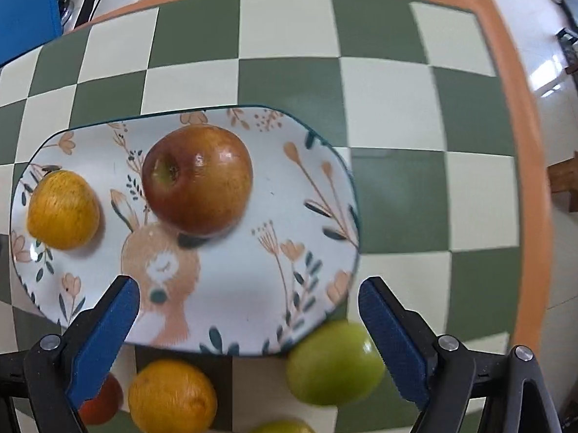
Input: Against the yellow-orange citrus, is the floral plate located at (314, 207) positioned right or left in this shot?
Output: Right
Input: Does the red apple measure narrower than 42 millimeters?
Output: No
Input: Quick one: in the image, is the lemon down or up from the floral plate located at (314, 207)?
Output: Down
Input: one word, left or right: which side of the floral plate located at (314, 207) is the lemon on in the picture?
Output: Left
